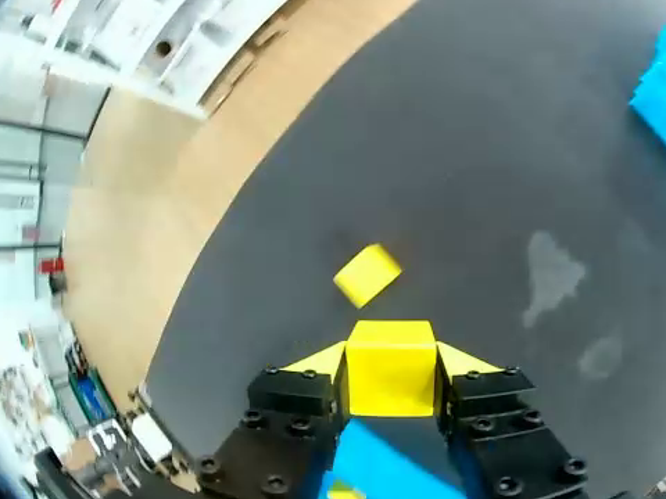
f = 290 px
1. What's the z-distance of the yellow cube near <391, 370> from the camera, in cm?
10.8 cm
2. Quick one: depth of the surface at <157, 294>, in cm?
143.4 cm
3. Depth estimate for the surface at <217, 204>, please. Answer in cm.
122.2 cm
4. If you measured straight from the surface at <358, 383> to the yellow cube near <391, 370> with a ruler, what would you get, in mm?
15 mm
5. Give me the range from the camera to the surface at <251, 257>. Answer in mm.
280 mm
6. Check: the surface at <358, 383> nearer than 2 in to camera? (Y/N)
N
